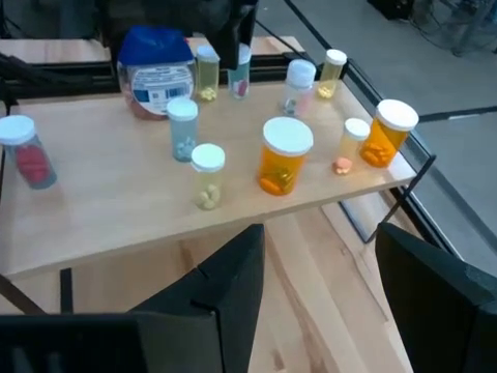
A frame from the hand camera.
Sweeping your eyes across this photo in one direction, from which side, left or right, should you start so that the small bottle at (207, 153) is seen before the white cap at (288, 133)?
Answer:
Left
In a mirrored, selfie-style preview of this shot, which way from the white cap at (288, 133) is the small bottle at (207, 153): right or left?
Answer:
Right
